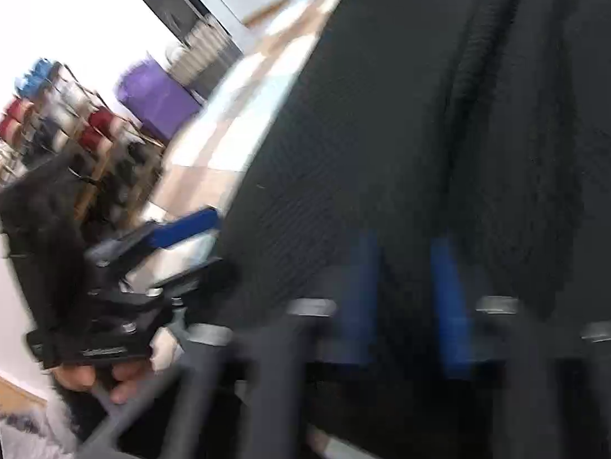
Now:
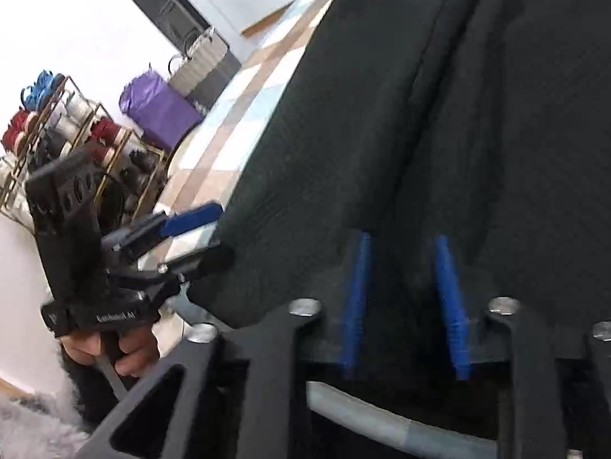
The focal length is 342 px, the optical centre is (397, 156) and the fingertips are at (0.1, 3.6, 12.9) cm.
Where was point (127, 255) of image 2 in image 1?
[115, 271]
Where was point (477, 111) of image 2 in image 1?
[536, 109]
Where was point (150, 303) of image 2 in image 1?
[141, 334]
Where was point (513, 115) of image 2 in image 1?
[583, 118]
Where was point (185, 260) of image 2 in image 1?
[180, 280]
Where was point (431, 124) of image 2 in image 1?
[476, 122]
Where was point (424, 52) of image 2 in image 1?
[464, 40]
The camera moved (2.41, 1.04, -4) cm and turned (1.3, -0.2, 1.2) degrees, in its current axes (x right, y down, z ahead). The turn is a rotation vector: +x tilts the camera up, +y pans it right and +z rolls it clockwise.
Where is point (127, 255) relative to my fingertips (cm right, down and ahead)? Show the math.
Same point in image 1: (115, 271)
Lens distortion: too large to triangulate
Estimated depth ≈ 20.5 cm
Right of the camera ≈ -22.0 cm
Down from the camera ≈ 8.0 cm
From the fingertips = (right, down, depth) - fingertips = (-22.0, 8.0, 20.5) - (0.1, 3.6, 12.9) = (-22.1, 4.4, 7.6) cm
Between the fingers? no
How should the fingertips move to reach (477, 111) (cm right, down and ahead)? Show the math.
Same point in image 1: (536, 109)
Lens distortion: too large to triangulate
Estimated depth ≈ 16.7 cm
Right of the camera = (x - centre x) · depth / focal length = (477 - 397) · 16.7 / 342 = 3.9 cm
Down from the camera = (y - centre y) · depth / focal length = (111 - 156) · 16.7 / 342 = -2.2 cm
From the fingertips = (right, down, depth) - fingertips = (3.9, -2.2, 16.7) - (0.1, 3.6, 12.9) = (3.8, -5.8, 3.8) cm
Between the fingers? no
